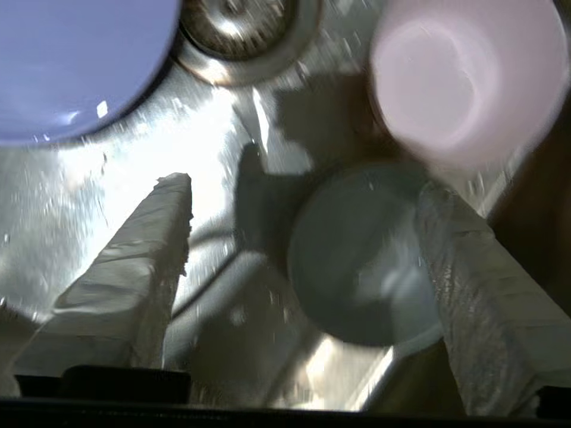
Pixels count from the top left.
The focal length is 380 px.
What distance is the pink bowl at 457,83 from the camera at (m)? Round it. 0.28 metres.
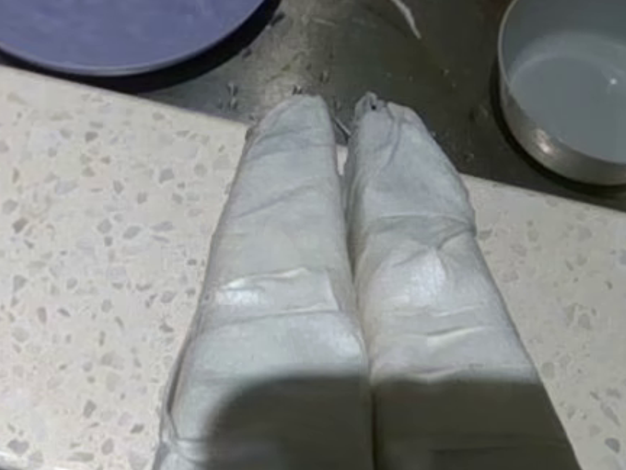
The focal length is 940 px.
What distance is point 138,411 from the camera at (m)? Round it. 0.22 metres.
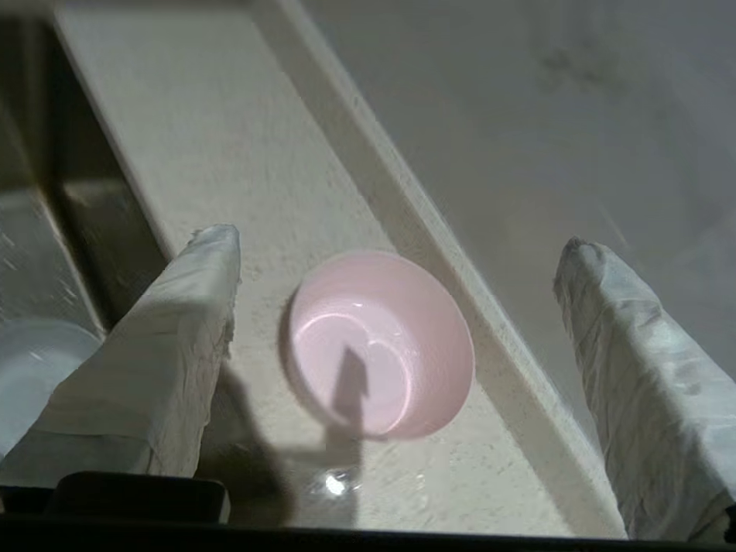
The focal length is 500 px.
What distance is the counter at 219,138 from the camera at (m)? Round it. 0.40 metres.
